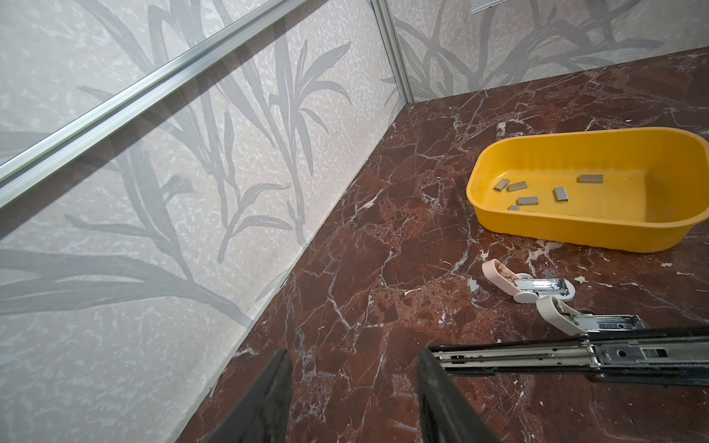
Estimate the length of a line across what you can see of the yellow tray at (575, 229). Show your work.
True size ≈ 16.5 cm
Edges: (587, 131), (587, 245)
Size in pixels = 245 − 131 = 114 px
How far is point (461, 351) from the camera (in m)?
0.25
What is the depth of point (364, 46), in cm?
72.0
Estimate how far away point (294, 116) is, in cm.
57.8
